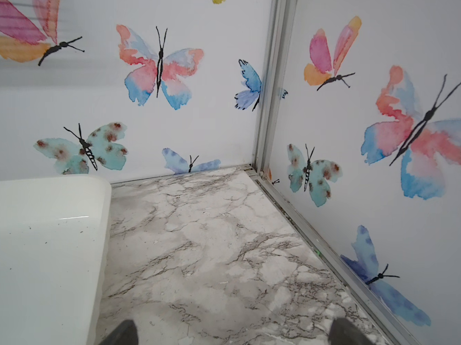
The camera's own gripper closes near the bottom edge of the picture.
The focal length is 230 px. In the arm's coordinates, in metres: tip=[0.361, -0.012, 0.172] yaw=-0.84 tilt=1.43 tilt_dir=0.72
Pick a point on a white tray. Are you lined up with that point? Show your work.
White tray: pixel (3, 197)
Spot straight below the gripper: below the image
Error right in the image ~ -0.308 m
Error up in the image ~ 0.217 m
Image right, in the arm's axes = (cos(yaw), sin(yaw)) = (cos(-0.84), sin(-0.84)) = (0.667, -0.745)
Image up, in the arm's axes = (-sin(yaw), cos(yaw)) = (0.745, 0.667)
Move = error right * image right + error up * image up = -0.308 * (0.667, -0.745) + 0.217 * (0.745, 0.667) = (-0.044, 0.374) m
Target = tip + move = (0.361, -0.012) + (-0.044, 0.374) = (0.317, 0.362) m
Length of the move = sqrt((-0.044)**2 + 0.374**2) = 0.377 m
Lined up (within 0.02 m)? 0.377 >= 0.02, so no
